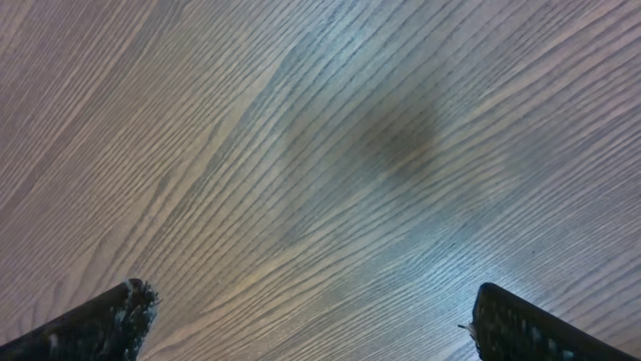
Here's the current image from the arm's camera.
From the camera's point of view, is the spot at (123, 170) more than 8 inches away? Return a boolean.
True
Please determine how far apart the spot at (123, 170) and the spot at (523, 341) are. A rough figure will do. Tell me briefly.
Straight line: 13 inches.
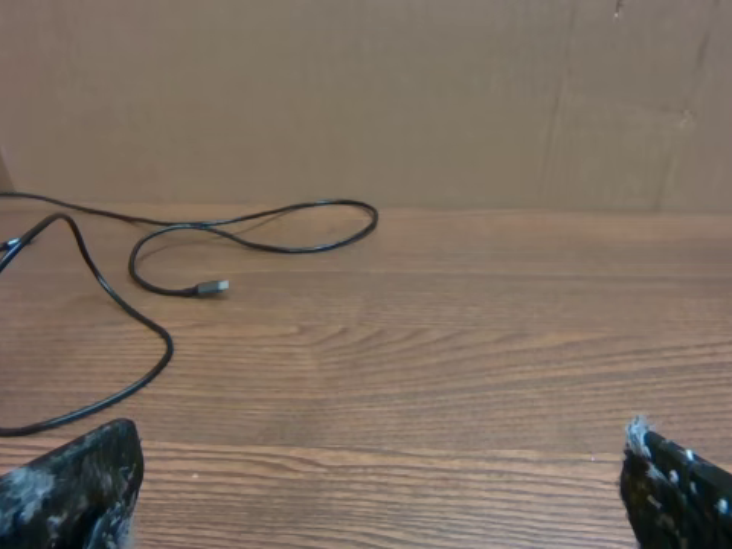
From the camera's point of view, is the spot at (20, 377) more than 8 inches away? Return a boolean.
True
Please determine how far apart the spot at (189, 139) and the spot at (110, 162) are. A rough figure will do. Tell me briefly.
Straight line: 4 inches.
